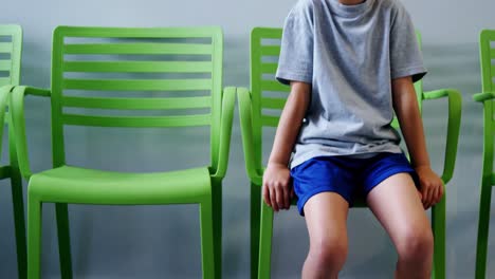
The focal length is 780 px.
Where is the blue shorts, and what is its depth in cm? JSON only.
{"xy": [346, 175], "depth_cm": 176.4}
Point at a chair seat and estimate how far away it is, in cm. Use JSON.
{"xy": [121, 187], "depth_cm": 187.8}
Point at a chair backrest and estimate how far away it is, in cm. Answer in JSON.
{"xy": [274, 89], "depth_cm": 228.5}
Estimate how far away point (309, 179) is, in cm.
175.2
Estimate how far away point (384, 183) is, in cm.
173.9
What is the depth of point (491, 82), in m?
2.309
